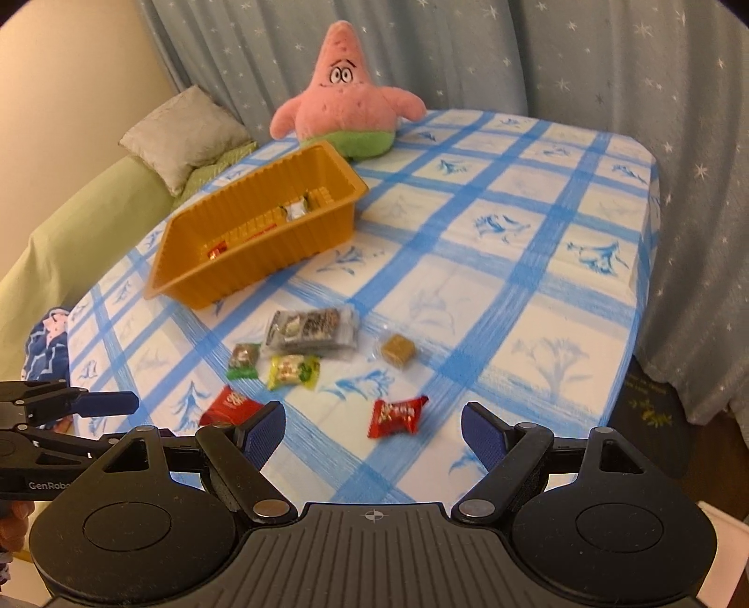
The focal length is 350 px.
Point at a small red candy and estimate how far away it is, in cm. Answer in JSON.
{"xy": [399, 416], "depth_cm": 21.8}
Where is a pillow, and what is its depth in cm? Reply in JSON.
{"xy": [188, 132], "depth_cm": 110.3}
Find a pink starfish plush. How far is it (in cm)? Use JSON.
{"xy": [352, 112], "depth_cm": 45.0}
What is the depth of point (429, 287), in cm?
31.4
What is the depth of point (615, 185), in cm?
34.5
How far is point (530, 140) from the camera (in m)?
0.47
